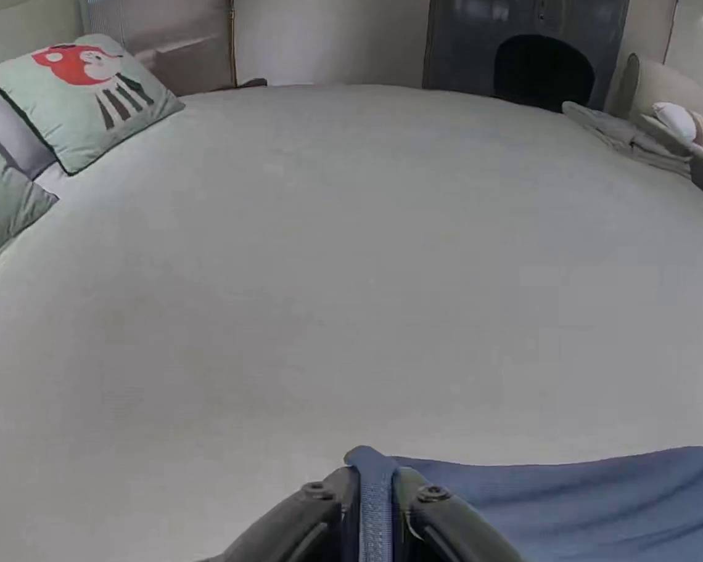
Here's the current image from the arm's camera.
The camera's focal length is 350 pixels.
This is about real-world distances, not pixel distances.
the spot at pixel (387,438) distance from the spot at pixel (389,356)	2.3 inches.
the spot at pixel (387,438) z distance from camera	7.1 inches.
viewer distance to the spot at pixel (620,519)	4.6 inches.
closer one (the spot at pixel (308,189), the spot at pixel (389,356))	The spot at pixel (389,356).
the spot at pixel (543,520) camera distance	4.9 inches.
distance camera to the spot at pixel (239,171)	18.2 inches.
